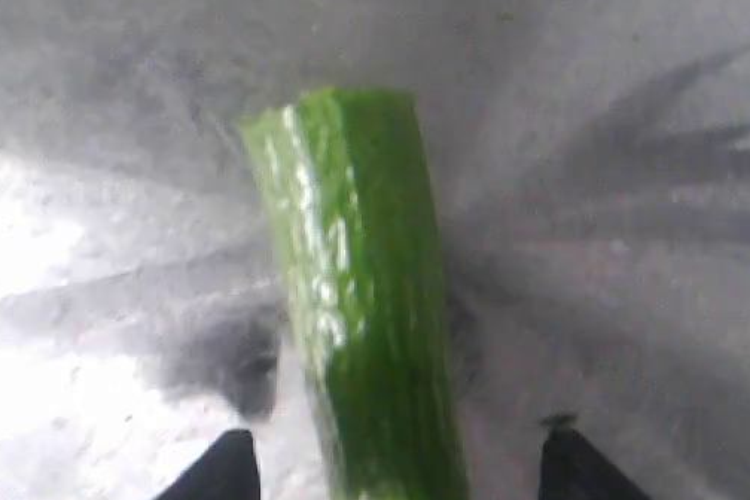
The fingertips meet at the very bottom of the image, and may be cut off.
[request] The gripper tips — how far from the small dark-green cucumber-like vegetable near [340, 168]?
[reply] around 5.3 centimeters
